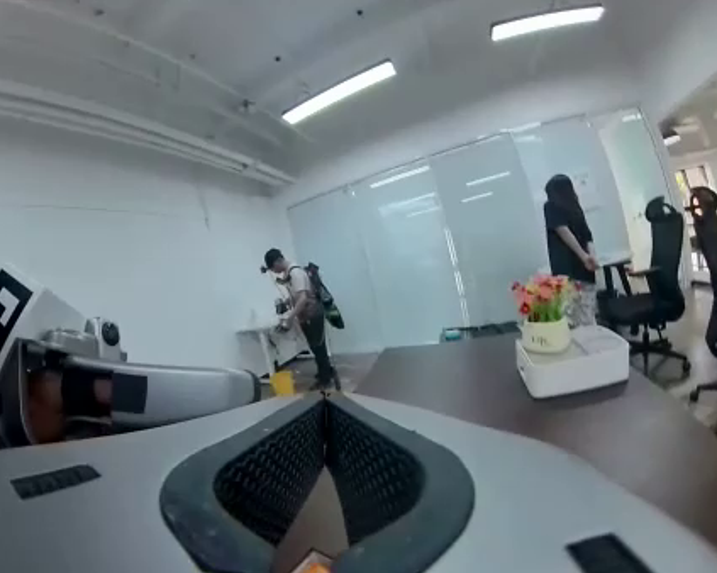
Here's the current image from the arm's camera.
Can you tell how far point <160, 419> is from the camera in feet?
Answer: 0.4 feet
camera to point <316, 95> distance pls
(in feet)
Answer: 6.4 feet
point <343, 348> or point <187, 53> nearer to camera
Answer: point <187, 53>
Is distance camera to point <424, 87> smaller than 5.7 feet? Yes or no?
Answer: no
